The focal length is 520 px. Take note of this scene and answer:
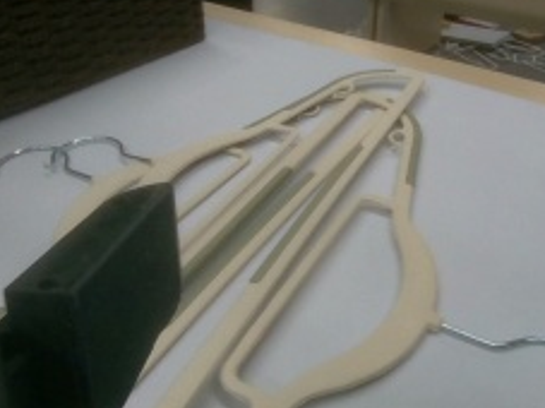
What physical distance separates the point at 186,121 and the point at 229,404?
0.819ft

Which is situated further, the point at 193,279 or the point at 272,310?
the point at 193,279

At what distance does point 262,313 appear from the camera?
257 millimetres

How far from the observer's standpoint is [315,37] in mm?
630

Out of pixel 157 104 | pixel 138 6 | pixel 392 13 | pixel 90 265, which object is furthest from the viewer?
pixel 392 13

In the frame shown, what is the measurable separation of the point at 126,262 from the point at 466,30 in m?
2.51

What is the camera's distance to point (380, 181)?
1.119 ft

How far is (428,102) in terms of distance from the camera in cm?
42.8

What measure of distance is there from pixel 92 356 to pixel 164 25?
48.9 centimetres

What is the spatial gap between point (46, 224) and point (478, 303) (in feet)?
0.81

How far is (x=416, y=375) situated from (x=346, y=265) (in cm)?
7.3

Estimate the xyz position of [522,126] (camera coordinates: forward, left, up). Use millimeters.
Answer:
(390, -197, 61)

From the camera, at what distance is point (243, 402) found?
0.726 feet

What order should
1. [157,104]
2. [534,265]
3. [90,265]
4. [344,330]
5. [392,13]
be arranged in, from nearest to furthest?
1. [90,265]
2. [344,330]
3. [534,265]
4. [157,104]
5. [392,13]

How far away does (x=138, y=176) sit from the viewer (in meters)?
0.36

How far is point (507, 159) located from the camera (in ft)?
1.16

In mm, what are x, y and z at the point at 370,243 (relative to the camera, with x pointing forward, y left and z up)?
(293, -56, -22)

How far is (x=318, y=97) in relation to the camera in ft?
1.43

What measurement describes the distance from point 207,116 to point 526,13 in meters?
1.49

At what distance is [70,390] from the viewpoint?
0.07 m

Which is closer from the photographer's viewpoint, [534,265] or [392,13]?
[534,265]

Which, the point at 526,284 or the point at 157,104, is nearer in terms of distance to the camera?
the point at 526,284

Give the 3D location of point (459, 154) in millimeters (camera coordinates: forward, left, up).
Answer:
(362, -135, 35)
